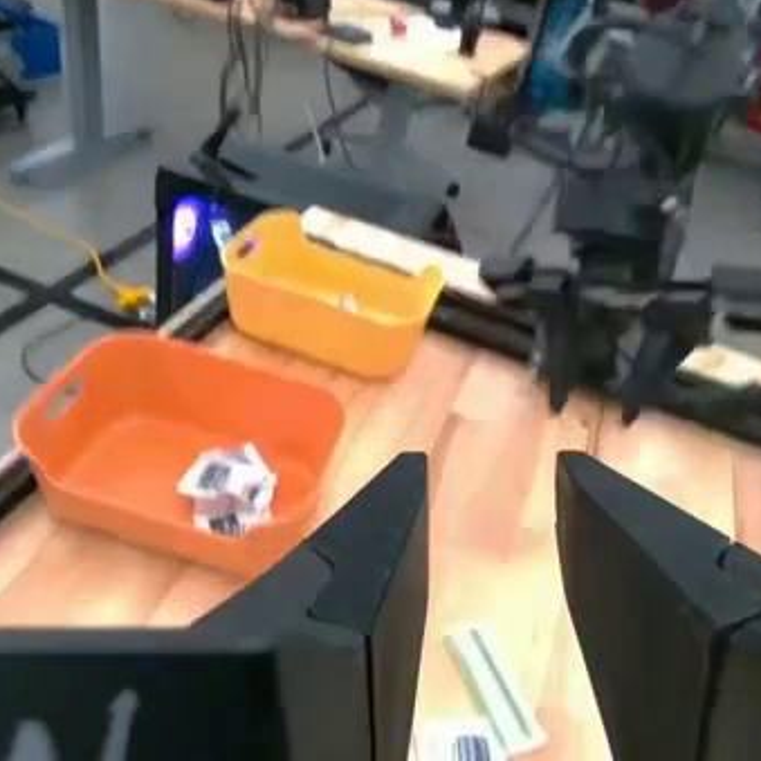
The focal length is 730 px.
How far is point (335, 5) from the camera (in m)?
2.153
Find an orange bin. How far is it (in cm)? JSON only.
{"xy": [147, 402], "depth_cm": 58.5}
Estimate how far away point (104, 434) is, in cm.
56.3
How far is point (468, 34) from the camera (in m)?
2.117
